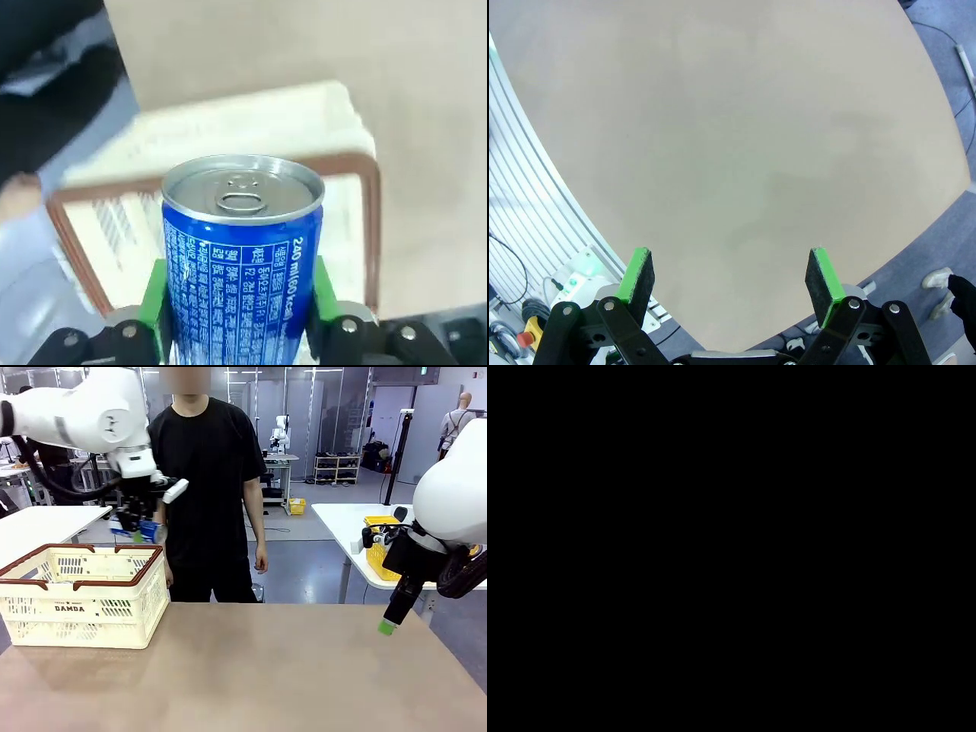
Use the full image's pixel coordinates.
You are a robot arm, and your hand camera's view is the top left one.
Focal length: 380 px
Ranking the spot at pixel (x=141, y=19) and the blue can near (x=239, y=277) by distance from the camera, which comes out farther?
The spot at pixel (x=141, y=19)

is the spot at pixel (x=244, y=132) nearer to camera compared to the spot at pixel (x=405, y=141)
Return a boolean.
True

In this photo, does the spot at pixel (x=269, y=200) lie less than 20 cm from the point the shot was taken from? Return a boolean.
True

Can you tell if the spot at pixel (x=408, y=336) is more than 23 cm away from the camera? Return a boolean.
False

Checking: how far is the spot at pixel (x=175, y=336) from my camera right now? [cm]
12 cm

I'm wondering how far the blue can near (x=239, y=277) is from the spot at pixel (x=405, y=141). [cm]
38 cm

does the camera sit more than 20 cm from the spot at pixel (x=291, y=214)
Return a boolean.
False

